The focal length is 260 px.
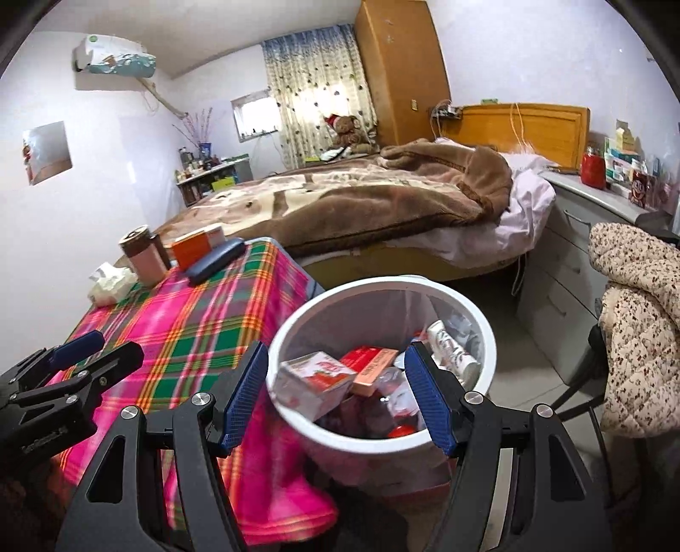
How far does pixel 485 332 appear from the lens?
0.233 m

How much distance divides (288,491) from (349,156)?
2.600m

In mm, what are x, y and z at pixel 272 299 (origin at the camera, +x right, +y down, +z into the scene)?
(-99, 29, 419)

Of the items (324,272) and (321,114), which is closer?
(324,272)

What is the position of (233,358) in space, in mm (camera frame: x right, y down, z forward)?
(-118, 90, 283)

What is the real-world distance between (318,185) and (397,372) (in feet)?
4.015

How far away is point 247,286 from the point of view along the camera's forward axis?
415 millimetres

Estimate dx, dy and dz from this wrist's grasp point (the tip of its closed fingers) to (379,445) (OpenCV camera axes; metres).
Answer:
(0.034, 0.086, 0.036)

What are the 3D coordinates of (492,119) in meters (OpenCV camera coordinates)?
(0.923, -0.938, 1.093)

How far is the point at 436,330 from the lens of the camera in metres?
0.269

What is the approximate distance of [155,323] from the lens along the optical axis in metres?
0.374

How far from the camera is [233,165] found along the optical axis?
2.265 m

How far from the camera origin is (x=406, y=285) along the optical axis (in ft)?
1.117

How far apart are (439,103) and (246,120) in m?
2.003

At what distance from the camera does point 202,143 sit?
2406 millimetres

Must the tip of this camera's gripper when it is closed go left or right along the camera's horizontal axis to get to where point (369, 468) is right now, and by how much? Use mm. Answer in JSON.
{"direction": "right", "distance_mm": 31}

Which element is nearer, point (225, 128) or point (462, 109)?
point (462, 109)

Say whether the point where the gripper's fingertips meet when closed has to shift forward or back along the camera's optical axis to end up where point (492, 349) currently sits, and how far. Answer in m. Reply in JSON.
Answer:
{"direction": "forward", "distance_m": 0.083}

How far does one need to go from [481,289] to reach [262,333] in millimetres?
1022

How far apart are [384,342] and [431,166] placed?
1.059 m

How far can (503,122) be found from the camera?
994mm

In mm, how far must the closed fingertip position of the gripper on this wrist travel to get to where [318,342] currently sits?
217

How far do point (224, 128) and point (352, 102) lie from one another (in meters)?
1.423

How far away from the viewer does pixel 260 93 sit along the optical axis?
86.88 inches

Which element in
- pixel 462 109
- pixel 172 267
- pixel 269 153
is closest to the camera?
pixel 172 267

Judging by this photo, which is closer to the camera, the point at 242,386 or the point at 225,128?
the point at 242,386

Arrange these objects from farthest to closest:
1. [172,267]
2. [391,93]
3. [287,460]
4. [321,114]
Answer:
[321,114]
[391,93]
[172,267]
[287,460]
